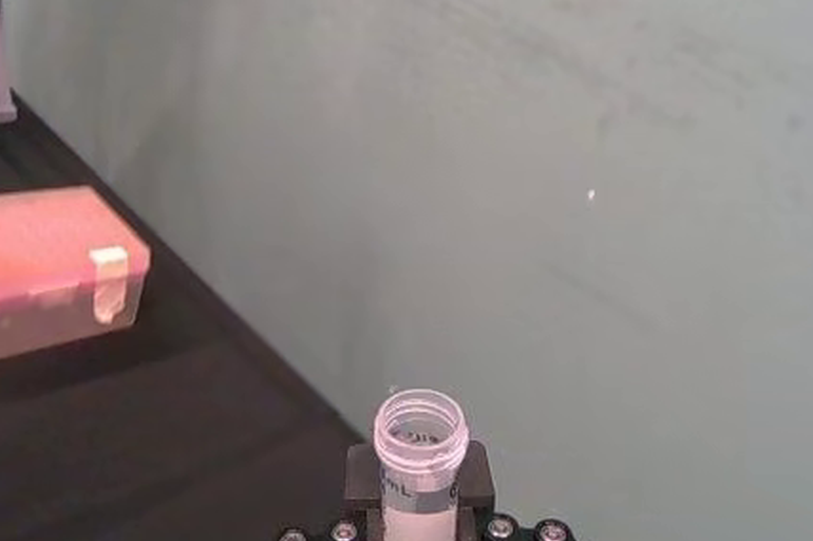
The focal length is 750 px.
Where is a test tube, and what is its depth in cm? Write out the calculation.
Location: (420, 435)
Edge pixels: (382, 503), (456, 503)
Span in pixels = 456 − 382 = 74 px
Real span ≈ 1.4 cm
Distance from the camera = focal length × real span ÷ span in pixels = 750 × 1.4 ÷ 74 = 14.2 cm
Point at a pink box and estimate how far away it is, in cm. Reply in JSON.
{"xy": [2, 274], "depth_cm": 38.2}
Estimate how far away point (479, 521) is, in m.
0.141
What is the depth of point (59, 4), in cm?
133.8
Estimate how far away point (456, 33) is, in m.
0.771
